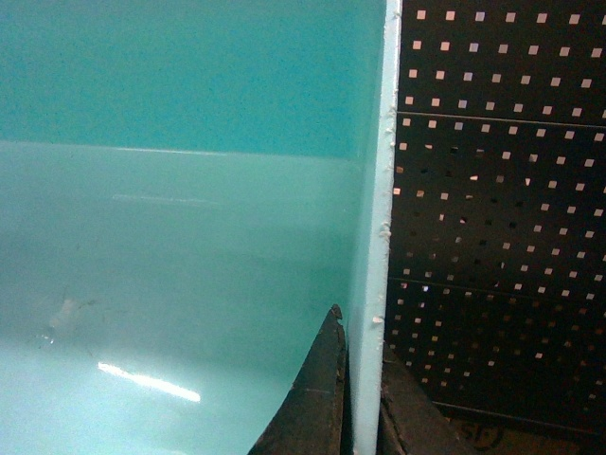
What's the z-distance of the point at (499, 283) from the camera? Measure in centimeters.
64.4 centimeters.
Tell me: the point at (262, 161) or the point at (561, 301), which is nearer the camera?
The point at (262, 161).
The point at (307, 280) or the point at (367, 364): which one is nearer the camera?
The point at (367, 364).
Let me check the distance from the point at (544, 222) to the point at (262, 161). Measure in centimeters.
54.0 centimeters.
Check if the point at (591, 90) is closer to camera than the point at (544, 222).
Yep.
